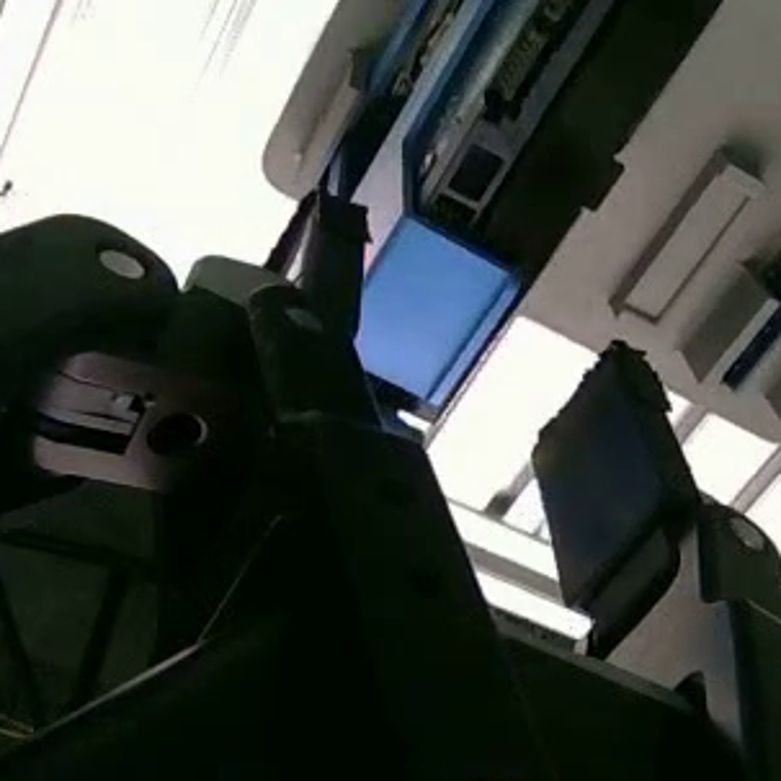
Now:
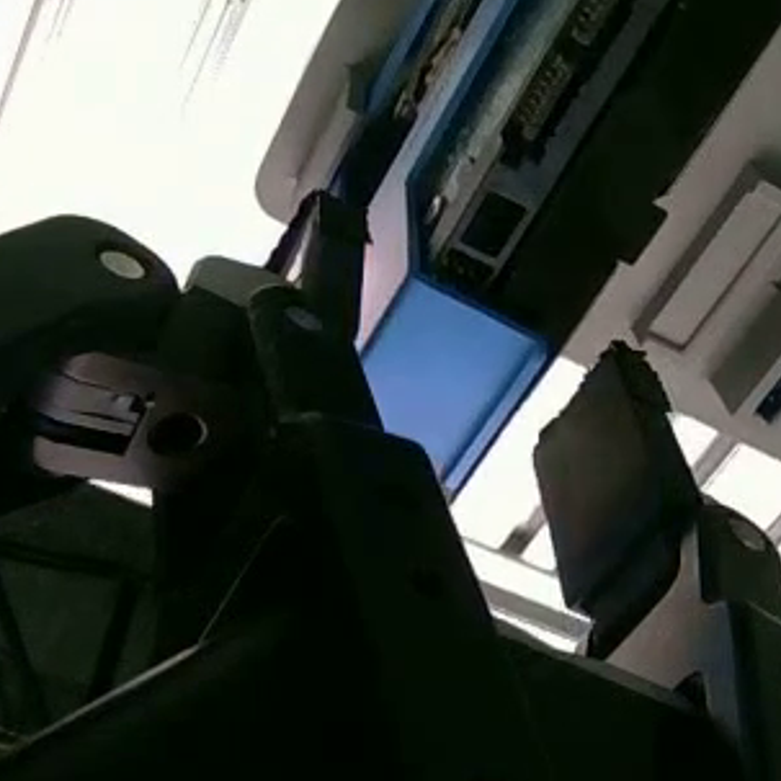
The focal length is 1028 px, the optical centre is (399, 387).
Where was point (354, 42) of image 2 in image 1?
[357, 29]
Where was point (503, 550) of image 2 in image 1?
[487, 512]
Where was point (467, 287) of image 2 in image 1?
[454, 227]
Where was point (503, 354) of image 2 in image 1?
[482, 286]
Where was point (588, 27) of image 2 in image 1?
[558, 5]
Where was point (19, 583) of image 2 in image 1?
[12, 568]
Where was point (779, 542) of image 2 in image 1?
[746, 510]
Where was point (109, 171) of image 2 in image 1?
[126, 145]
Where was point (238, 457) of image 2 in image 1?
on the gripper
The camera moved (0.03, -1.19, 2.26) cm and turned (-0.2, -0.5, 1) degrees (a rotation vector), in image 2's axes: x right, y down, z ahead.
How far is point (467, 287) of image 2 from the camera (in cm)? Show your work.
Match in image 1: (454, 227)
Lens distortion: small
Without the rotation = (454, 227) rotated by (0.2, 0.5, -1) degrees = (460, 222)
Parallax in y = 222 − 287 = -65 px
Pixels from centre = 222 − 387 = -165 px
Depth = (focal length × move down − pixels from centre × move ahead) ÷ parallax = (1028 × (-1.19) − (-165) × 2.26) ÷ (-65) = (-1223.32 − (-372.9)) ÷ (-65) = -850.42 ÷ (-65) = 13.1 cm
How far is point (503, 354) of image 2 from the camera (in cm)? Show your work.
Match in image 1: (482, 286)
Lens distortion: small
Without the rotation = (482, 286) rotated by (0.2, 0.5, -1) degrees = (489, 281)
Parallax in y = 281 − 354 = -73 px
Pixels from centre = 281 − 387 = -106 px
Depth = (focal length × move down − pixels from centre × move ahead) ÷ parallax = (1028 × (-1.19) − (-106) × 2.26) ÷ (-73) = (-1223.32 − (-239.56)) ÷ (-73) = -983.76 ÷ (-73) = 13.5 cm
